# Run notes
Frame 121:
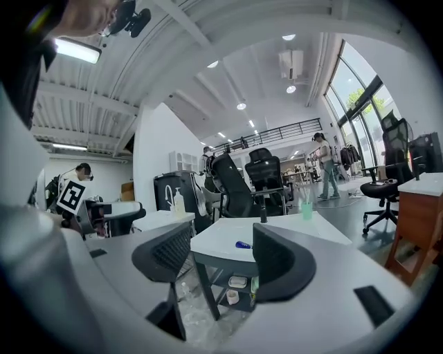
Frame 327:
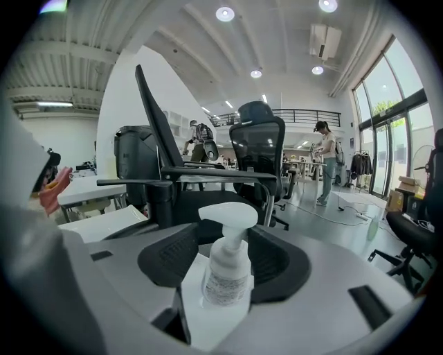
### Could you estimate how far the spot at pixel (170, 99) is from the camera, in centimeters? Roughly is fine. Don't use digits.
Two hundred twenty-six centimetres

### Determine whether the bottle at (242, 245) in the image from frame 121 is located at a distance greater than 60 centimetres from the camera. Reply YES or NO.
NO

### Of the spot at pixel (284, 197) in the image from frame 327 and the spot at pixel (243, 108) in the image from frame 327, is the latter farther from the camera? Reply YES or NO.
NO

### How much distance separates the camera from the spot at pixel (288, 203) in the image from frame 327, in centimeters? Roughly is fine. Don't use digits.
One hundred sixty-two centimetres

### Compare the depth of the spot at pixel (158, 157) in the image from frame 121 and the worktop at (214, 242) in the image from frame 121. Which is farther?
The spot at pixel (158, 157) in the image from frame 121

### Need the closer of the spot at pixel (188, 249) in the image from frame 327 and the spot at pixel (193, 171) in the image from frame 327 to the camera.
The spot at pixel (188, 249) in the image from frame 327

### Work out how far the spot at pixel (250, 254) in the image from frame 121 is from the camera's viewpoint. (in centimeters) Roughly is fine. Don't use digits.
Thirty-two centimetres

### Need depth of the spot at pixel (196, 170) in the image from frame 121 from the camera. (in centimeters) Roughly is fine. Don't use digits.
Three hundred forty-five centimetres

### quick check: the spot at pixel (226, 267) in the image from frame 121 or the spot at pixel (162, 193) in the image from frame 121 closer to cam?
The spot at pixel (226, 267) in the image from frame 121

